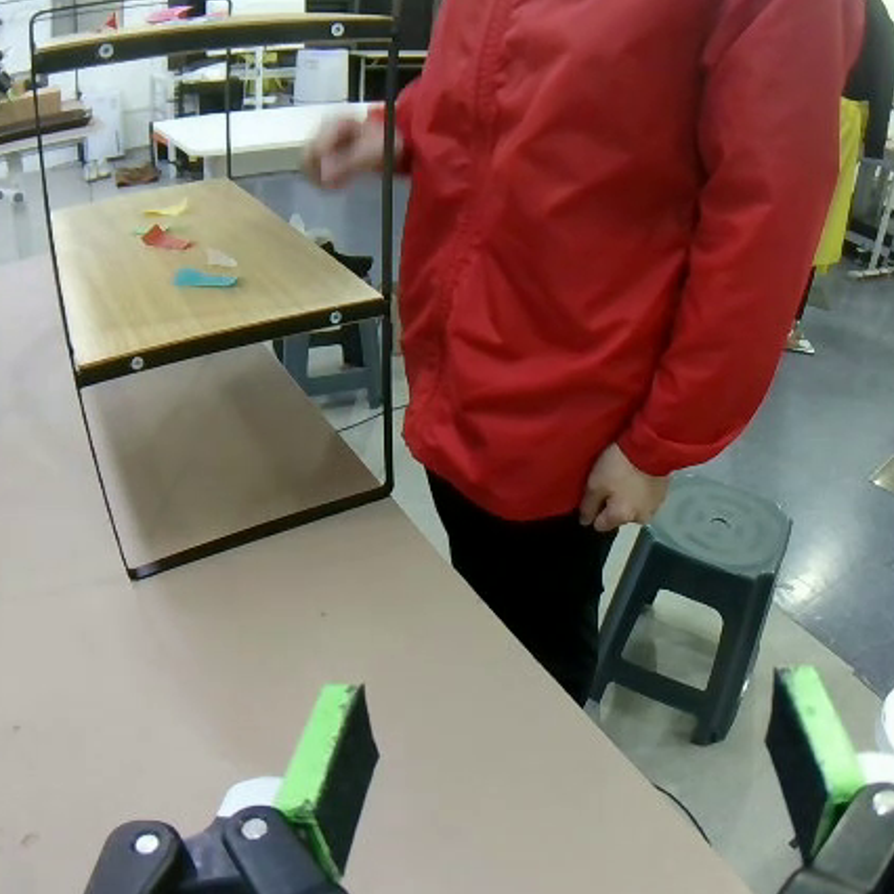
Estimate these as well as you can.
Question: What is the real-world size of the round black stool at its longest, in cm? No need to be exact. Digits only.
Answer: 42

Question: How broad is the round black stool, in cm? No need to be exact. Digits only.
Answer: 27

